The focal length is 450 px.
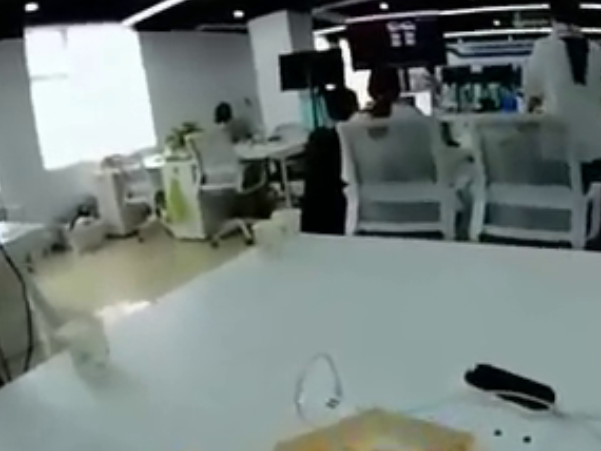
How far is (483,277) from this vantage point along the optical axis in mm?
776

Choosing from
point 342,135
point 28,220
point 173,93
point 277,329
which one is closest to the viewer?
point 277,329

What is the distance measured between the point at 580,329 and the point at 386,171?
143.7cm

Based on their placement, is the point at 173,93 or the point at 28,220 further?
the point at 173,93

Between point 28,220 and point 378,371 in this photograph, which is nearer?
point 378,371

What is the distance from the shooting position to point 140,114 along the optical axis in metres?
5.298

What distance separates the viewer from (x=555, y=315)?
599mm

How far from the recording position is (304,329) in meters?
0.684

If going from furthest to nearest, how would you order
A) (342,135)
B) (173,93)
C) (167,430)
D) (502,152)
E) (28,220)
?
(173,93) > (28,220) > (342,135) > (502,152) > (167,430)

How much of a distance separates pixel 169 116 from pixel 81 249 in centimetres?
215.6

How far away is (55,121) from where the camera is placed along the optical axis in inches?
172.52

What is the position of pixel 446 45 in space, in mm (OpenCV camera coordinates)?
(886, -1097, 2455)

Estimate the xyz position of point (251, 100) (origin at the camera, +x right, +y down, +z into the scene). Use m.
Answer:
(-0.709, -1.882, 6.475)

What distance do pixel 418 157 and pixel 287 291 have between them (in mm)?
1210

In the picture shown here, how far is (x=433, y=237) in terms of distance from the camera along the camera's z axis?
1891 millimetres

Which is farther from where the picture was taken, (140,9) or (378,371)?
(140,9)

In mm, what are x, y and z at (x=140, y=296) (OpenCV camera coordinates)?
(-1112, 486, 2937)

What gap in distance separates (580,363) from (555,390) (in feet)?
0.249

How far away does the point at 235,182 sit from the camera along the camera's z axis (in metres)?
3.677

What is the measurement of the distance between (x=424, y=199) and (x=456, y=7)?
4.720 metres

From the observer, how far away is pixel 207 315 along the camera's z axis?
30.62 inches

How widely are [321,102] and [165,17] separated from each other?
2.970m

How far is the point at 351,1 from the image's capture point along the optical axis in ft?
17.591
